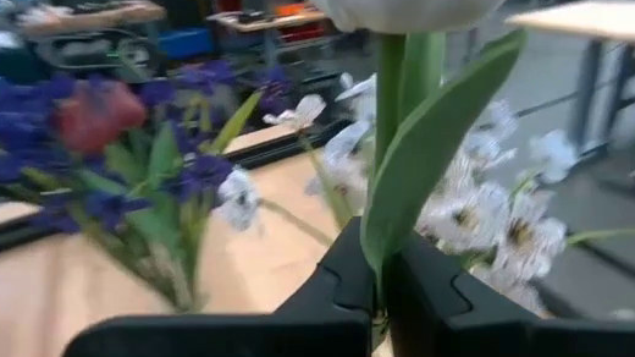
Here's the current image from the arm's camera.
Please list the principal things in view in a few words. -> Flowers, green leaves, black gripper, wooden tables
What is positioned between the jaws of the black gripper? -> A green flower stem is positioned between the jaws of the gripper.
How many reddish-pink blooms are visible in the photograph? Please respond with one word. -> One
the depth at the point at [193, 301]? -> 14.8 in.
depth check: the leaf at pixel [423, 175] vs the point at [183, 135], which is farther -> The point at [183, 135].
distance from camera to the point at [61, 32]? -> 91.6 in.
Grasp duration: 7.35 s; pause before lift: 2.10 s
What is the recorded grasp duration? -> The recorded grasp duration is 7.35 s.
